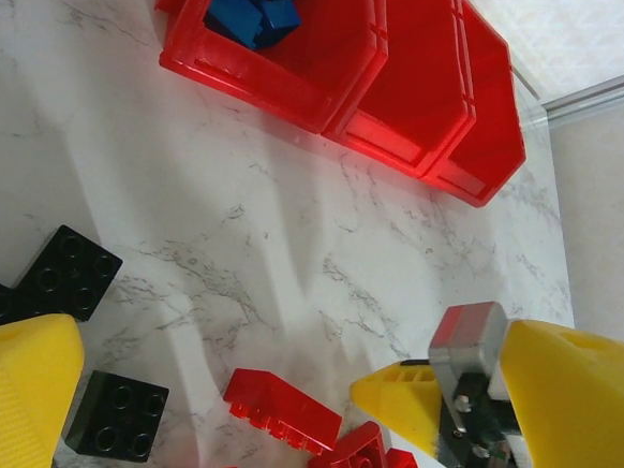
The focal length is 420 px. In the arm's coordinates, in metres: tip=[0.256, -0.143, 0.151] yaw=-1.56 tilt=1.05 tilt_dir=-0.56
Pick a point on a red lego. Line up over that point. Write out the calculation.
Red lego: pixel (258, 395)
Where the gripper would land: (86, 337)
Offset right in the image ≈ 0.079 m
Offset up in the image ≈ -0.028 m
Image right, in the arm's axes = (cos(yaw), sin(yaw)) = (cos(-1.56), sin(-1.56)) = (0.011, -1.000)
Image up, in the arm's axes = (-sin(yaw), cos(yaw)) = (1.000, 0.011)
Move = offset right · image right + offset up · image up = 0.079 · (0.011, -1.000) + (-0.028) · (1.000, 0.011) = (-0.027, -0.079) m
New position = tip + move = (0.256, -0.143) + (-0.027, -0.079) = (0.229, -0.222) m
Distance to move = √((-0.027)² + (-0.079)²) = 0.083 m
Lined up before moving (within 0.02 m)? 0.083 ≥ 0.02, so no
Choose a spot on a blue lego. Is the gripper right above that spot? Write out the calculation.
Blue lego: pixel (280, 14)
Where the gripper would land: (86, 337)
Offset right in the image ≈ 0.081 m
Offset up in the image ≈ 0.209 m
Image right, in the arm's axes = (cos(yaw), sin(yaw)) = (cos(-1.56), sin(-1.56)) = (0.011, -1.000)
Image up, in the arm's axes = (-sin(yaw), cos(yaw)) = (1.000, 0.011)
Move = offset right · image right + offset up · image up = 0.081 · (0.011, -1.000) + 0.209 · (1.000, 0.011) = (0.210, -0.079) m
New position = tip + move = (0.256, -0.143) + (0.210, -0.079) = (0.466, -0.222) m
Distance to move = √(0.210² + (-0.079)²) = 0.224 m
Lined up (within 0.02 m)? 0.224 ≥ 0.02, so no
